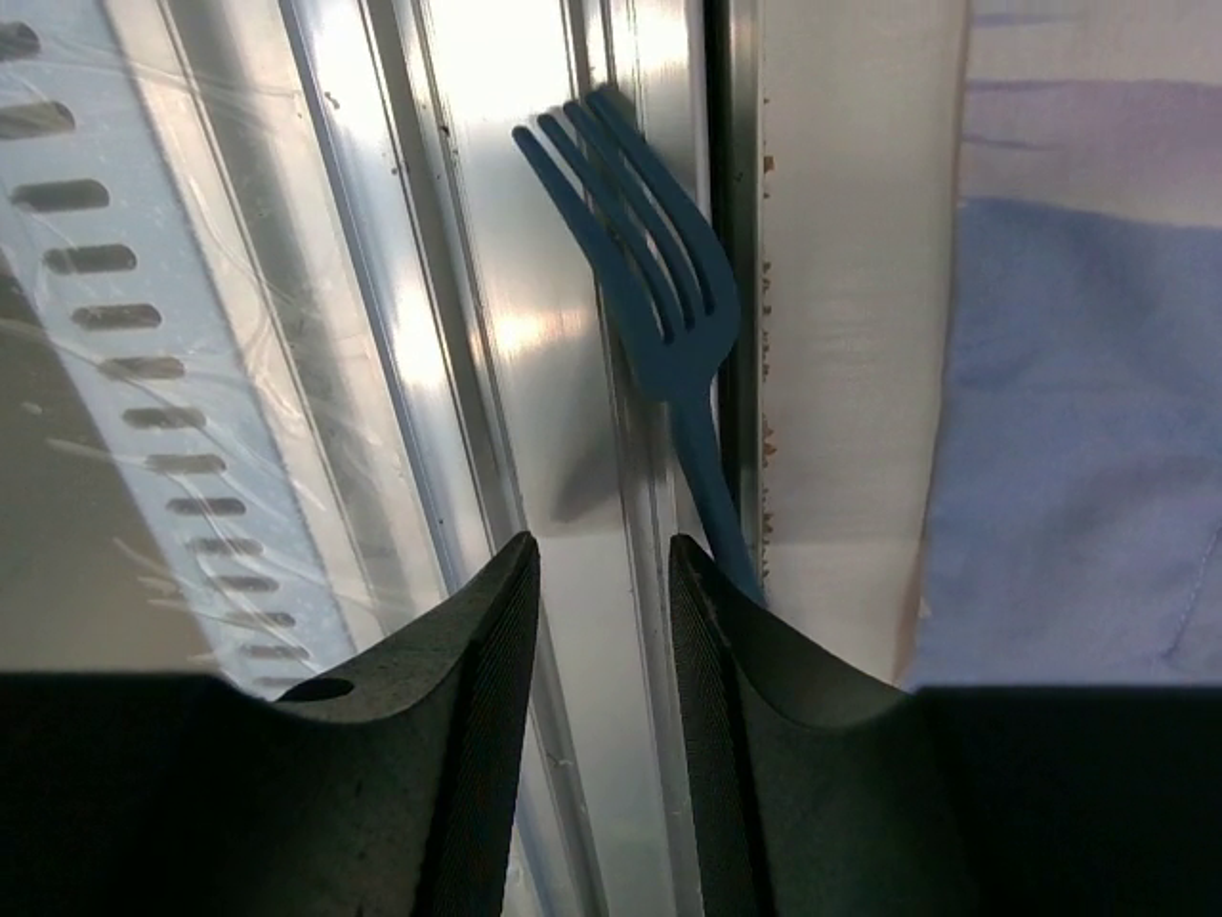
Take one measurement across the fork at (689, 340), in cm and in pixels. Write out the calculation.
True size ≈ 2.0 cm
Edge pixels: (632, 368), (739, 317)
Size in pixels = sqrt((739 - 632)^2 + (368 - 317)^2) = 119 px
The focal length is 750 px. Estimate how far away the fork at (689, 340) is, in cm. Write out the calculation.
Depth = focal length * true size / size in pixels = 750 * 2.0 / 119 = 12.6 cm
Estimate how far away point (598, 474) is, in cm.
14.9
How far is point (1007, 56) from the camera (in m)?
0.10
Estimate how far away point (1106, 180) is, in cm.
10.8
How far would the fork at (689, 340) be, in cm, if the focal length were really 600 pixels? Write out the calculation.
Depth = focal length * true size / size in pixels = 600 * 2.0 / 119 = 10.1 cm
